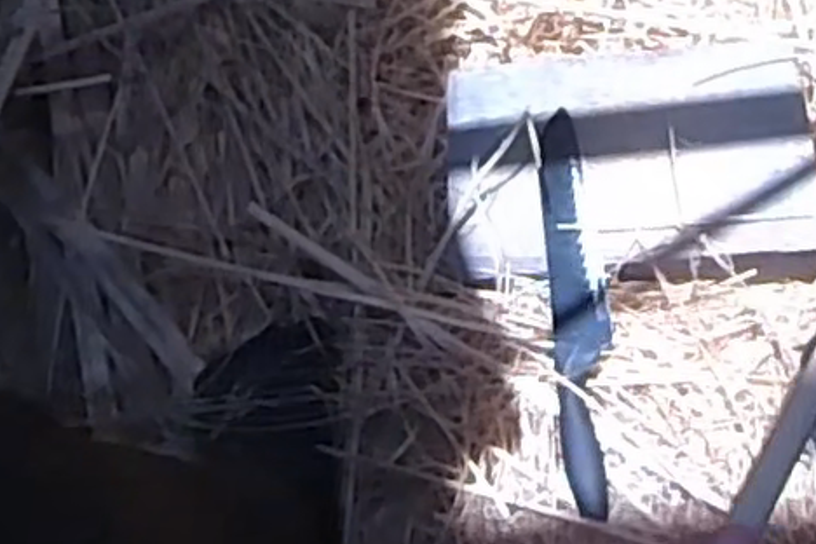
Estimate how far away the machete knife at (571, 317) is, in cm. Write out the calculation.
Edge pixels: (563, 110), (597, 522)
Real size across the view: about 30.7 cm
Apparent size = sqrt((597 - 563)^2 + (522 - 110)^2) = 413 px
Focal length: about 1120 px
Depth = focal length * real size / apparent size = 1120 * 30.7 / 413 = 83.3 cm
